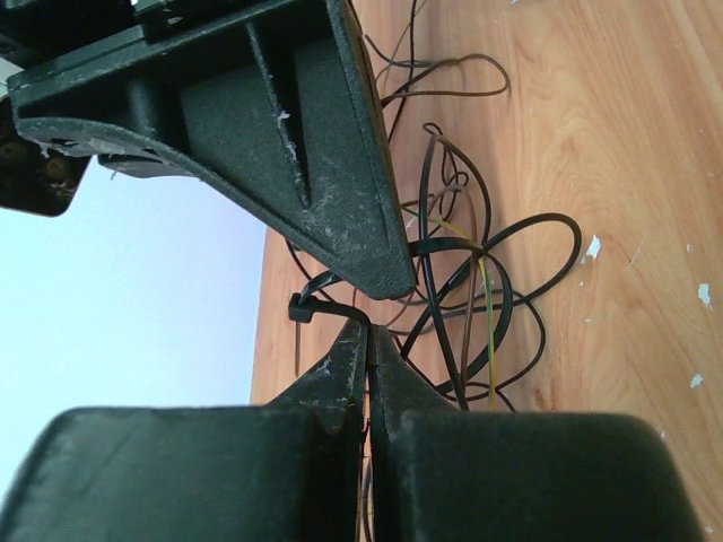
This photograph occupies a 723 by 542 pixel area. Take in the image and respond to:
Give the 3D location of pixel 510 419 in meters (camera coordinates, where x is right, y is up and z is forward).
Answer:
(0.011, -0.011, 0.034)

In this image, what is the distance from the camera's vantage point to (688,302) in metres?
0.137

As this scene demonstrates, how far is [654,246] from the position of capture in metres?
0.149

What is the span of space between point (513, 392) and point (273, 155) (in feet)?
0.467

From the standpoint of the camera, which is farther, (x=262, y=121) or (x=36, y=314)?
(x=36, y=314)

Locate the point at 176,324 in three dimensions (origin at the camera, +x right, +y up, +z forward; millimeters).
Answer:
(-272, -70, 623)

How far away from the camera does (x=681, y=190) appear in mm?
145

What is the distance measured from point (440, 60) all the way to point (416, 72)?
32mm

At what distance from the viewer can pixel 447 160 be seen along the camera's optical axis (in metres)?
0.273

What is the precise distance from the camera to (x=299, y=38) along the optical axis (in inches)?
4.75

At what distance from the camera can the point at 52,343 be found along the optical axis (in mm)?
547

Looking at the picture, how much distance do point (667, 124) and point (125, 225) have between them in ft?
2.187

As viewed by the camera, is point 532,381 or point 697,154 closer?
point 697,154

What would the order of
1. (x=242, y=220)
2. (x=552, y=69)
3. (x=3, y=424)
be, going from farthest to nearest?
(x=242, y=220) → (x=3, y=424) → (x=552, y=69)

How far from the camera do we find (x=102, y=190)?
63.8 centimetres

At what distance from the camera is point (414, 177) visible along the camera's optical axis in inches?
12.08

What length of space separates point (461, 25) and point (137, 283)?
538 millimetres
